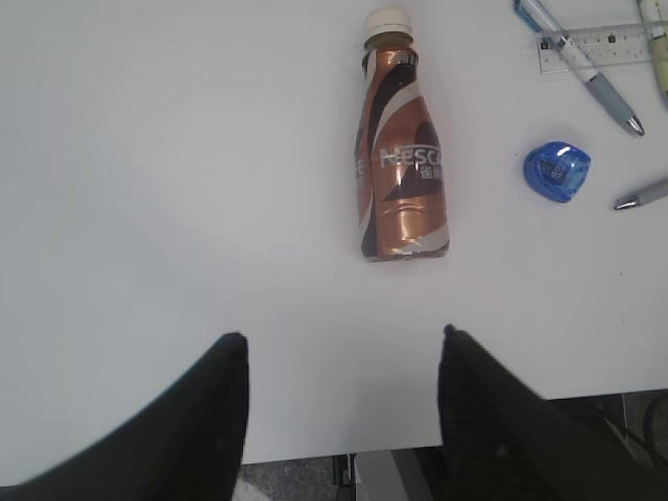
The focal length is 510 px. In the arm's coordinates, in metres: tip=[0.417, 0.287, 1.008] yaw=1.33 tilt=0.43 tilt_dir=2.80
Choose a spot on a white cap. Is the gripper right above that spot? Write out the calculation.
White cap: pixel (386, 20)
Going straight down, the gripper lands at: (324, 297)
Offset right in the image ≈ 0.039 m
Offset up in the image ≈ 0.182 m
Image right, in the arm's axes = (cos(yaw), sin(yaw)) = (cos(1.33), sin(1.33)) = (0.238, 0.971)
Image up, in the arm's axes = (-sin(yaw), cos(yaw)) = (-0.971, 0.238)
Move = offset right × image right + offset up × image up = 0.039 × (0.238, 0.971) + 0.182 × (-0.971, 0.238) = (-0.167, 0.081) m
Target = tip + move = (0.417, 0.287) + (-0.167, 0.081) = (0.250, 0.368) m
Distance to move = √((-0.167)² + 0.081²) = 0.186 m
Lined up (within 0.02 m)? 0.186 ≥ 0.02, so no
